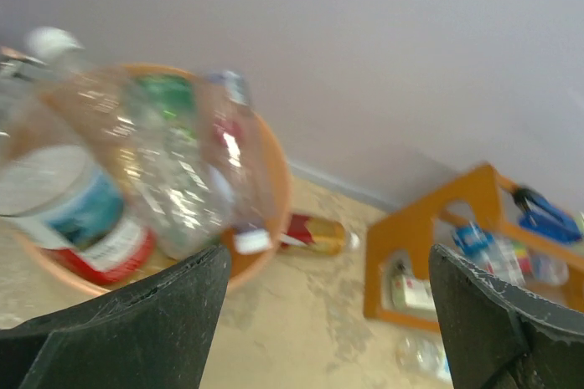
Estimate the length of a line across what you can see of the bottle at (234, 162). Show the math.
Real size ≈ 17.6 cm
Opposite edges: (216, 73), (254, 252)
Size in the image = √((254 - 216)² + (252 - 73)²) = 183 px
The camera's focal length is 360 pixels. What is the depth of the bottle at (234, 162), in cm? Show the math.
Depth = focal length · real size / size in the image = 360 · 17.6 / 183 = 34.6 cm
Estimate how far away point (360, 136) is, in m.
0.634
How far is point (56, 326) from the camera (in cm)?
6.7
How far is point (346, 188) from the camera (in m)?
0.770
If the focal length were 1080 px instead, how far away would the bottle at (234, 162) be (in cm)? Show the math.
Depth = focal length · real size / size in the image = 1080 · 17.6 / 183 = 103.9 cm
